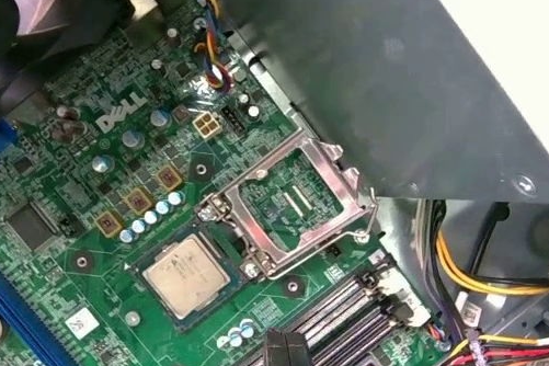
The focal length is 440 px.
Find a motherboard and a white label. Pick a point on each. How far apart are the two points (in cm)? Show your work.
Motherboard: at (159, 220), depth: about 21.6 cm
White label: at (83, 321), depth: about 21.8 cm
Gap across the image: about 6.4 cm
Depth gap = 21.8 - 21.6 = 0.2 cm
Distance = sqrt(gap across the image^2 + depth gap^2) = sqrt(6.4^2 + 0.2^2) = 6.4 cm
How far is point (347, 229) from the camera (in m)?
0.222
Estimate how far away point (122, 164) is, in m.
0.216
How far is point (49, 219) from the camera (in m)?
0.214
